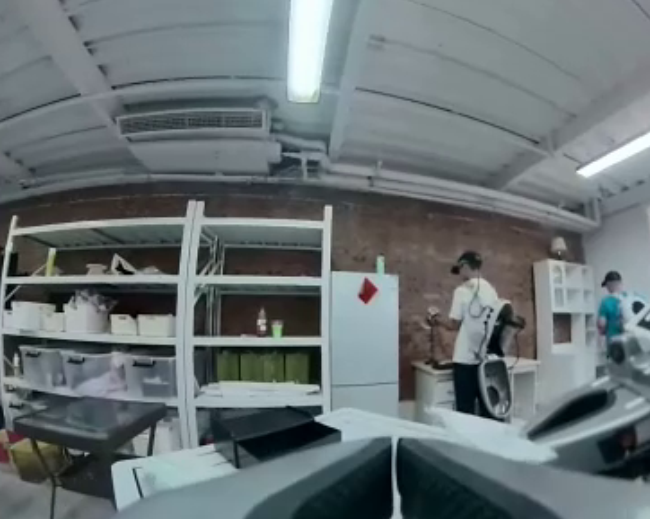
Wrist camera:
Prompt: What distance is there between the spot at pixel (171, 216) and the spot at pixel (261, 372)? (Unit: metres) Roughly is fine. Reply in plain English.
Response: Between the spot at pixel (171, 216) and the spot at pixel (261, 372), the distance is 1.8 meters.

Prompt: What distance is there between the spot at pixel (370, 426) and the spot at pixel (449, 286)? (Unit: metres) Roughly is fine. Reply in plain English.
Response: Between the spot at pixel (370, 426) and the spot at pixel (449, 286), the distance is 2.4 meters.

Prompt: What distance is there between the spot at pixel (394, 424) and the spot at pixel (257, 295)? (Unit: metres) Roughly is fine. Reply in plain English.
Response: Between the spot at pixel (394, 424) and the spot at pixel (257, 295), the distance is 2.0 meters.

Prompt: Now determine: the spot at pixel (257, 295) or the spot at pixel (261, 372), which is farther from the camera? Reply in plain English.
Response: Out of the spot at pixel (257, 295) and the spot at pixel (261, 372), the one further from the camera is the spot at pixel (257, 295).

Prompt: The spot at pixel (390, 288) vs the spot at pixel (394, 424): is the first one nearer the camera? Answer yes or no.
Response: no

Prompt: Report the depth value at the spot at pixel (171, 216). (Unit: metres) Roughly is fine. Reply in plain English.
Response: The spot at pixel (171, 216) appears at a camera distance of 2.8 meters.

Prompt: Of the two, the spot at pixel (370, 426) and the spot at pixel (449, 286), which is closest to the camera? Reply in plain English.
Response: Between the spot at pixel (370, 426) and the spot at pixel (449, 286), the one closer to the camera is the spot at pixel (370, 426).

